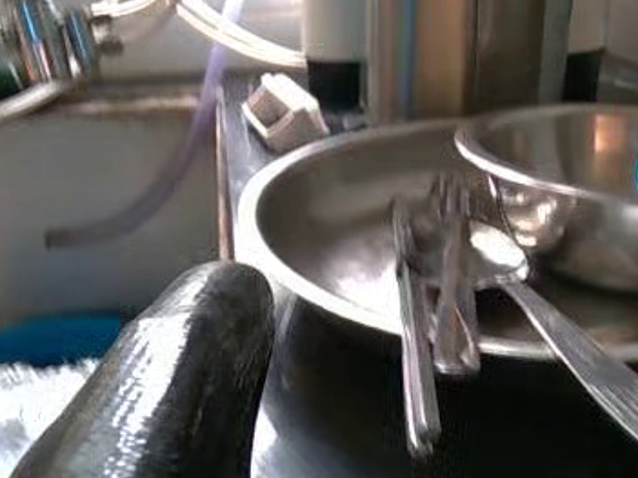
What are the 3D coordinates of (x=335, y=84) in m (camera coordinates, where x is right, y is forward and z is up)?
(0.011, 0.469, 0.097)

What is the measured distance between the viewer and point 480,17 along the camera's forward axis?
35.1 cm

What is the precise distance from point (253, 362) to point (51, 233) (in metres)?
0.52

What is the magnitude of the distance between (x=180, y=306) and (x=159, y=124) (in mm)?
484

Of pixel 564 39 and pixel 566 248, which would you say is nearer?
pixel 566 248

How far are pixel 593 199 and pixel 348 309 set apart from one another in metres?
0.08

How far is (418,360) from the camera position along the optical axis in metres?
0.14

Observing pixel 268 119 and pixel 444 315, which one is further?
pixel 268 119

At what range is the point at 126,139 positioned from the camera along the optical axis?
1.795ft

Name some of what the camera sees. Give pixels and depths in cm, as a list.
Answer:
- steel plate (319, 231): 26.2 cm

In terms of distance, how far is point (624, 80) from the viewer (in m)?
0.49

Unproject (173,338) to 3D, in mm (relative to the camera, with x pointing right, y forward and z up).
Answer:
(-14, 71, -10)

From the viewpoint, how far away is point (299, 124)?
0.38m

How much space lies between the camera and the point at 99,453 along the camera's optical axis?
0.06 m

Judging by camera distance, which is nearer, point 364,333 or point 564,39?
point 364,333

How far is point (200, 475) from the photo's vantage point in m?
0.06

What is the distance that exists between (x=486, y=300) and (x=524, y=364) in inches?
2.30

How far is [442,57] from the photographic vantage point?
0.36 metres
